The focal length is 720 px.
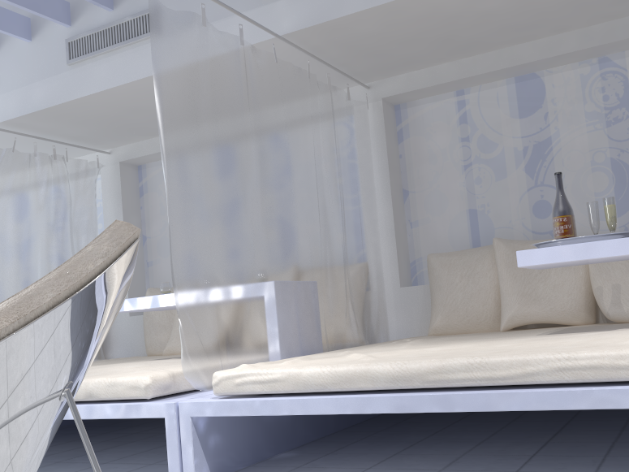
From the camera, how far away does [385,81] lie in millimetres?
4499

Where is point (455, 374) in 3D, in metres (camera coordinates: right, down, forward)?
(0.42, 0.41, 2.13)

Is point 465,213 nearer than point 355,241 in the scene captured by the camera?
No

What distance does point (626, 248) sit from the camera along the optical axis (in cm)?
263

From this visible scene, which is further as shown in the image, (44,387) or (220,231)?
(220,231)

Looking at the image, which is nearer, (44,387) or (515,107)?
(44,387)

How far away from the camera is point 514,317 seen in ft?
12.3

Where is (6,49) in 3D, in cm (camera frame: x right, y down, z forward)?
(-199, -120, 473)

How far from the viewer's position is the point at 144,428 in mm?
4266

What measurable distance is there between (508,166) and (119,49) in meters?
2.39

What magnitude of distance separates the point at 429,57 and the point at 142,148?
7.72ft

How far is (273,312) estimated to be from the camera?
128 inches

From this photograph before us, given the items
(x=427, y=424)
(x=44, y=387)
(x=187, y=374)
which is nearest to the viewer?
(x=44, y=387)

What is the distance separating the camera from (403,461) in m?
2.65

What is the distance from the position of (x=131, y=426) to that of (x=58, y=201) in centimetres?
169

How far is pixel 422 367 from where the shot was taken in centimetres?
218

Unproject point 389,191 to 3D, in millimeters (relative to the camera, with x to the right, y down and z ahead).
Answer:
(466, -274, 4440)

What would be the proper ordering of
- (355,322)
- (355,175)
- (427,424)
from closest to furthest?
(427,424), (355,322), (355,175)

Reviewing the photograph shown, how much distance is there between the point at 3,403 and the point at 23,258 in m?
3.95

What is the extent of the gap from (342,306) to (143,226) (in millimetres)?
2410

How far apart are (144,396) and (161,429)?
159 cm

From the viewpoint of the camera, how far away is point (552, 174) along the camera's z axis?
4.16 meters

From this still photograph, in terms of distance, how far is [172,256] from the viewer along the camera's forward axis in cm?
268
